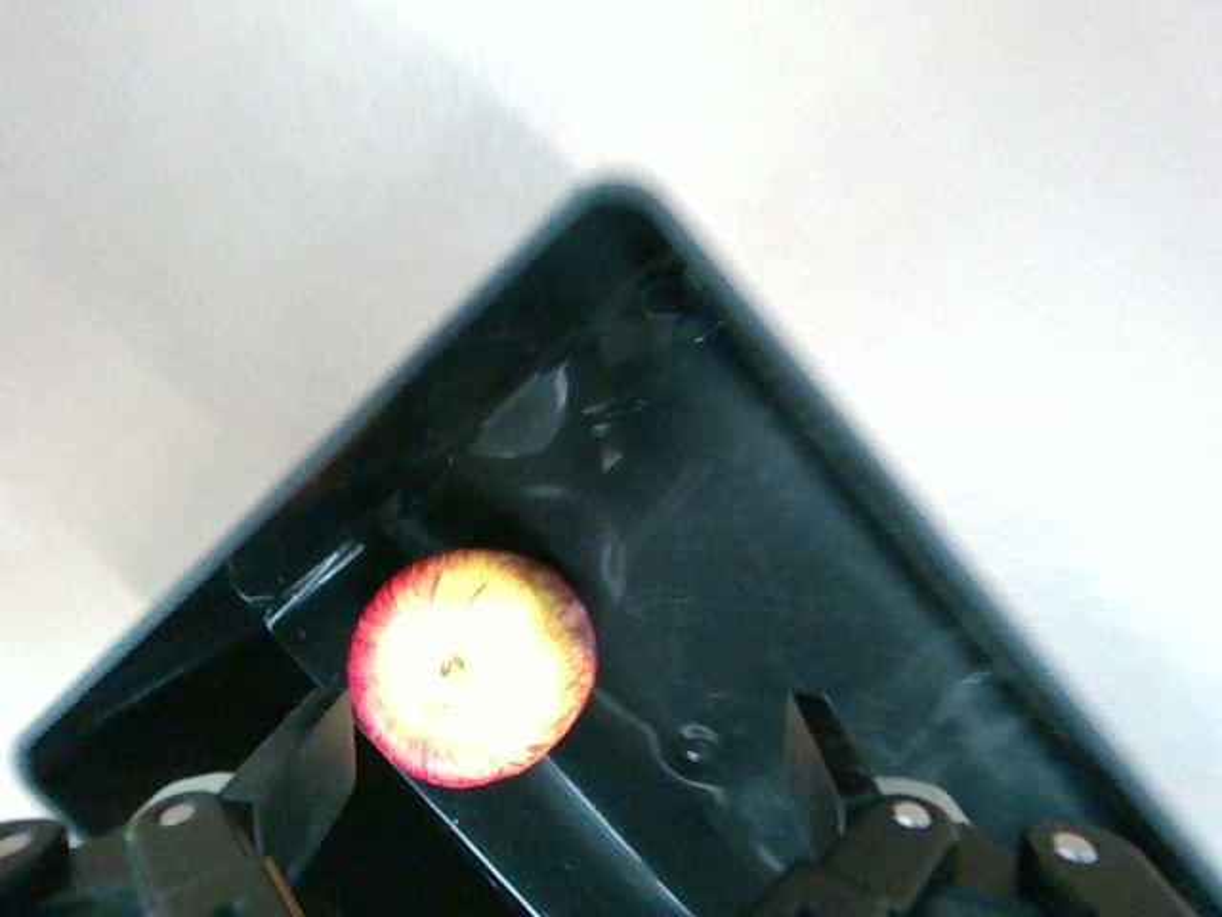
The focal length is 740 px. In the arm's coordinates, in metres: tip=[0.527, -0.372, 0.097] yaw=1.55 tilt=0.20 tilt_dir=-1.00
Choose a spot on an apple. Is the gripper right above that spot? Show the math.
Apple: at (472, 660)
Where the gripper would land: (635, 583)
Gap right in the picture ≈ -0.037 m
Gap up in the picture ≈ 0.000 m
Picture right, in the arm's axes = (cos(yaw), sin(yaw)) = (cos(1.55), sin(1.55)) = (0.021, 1.000)
Picture up, in the arm's axes = (-sin(yaw), cos(yaw)) = (-1.000, 0.021)
Move = gap right · picture right + gap up · picture up = -0.037 · (0.021, 1.000) + 0.000 · (-1.000, 0.021) = (-0.001, -0.037) m
Goal = tip + move = (0.527, -0.372) + (-0.001, -0.037) = (0.526, -0.409) m
Length of the move = √((-0.001)² + (-0.037)²) = 0.037 m
Lined up (within 0.02 m)? 0.037 ≥ 0.02, so no
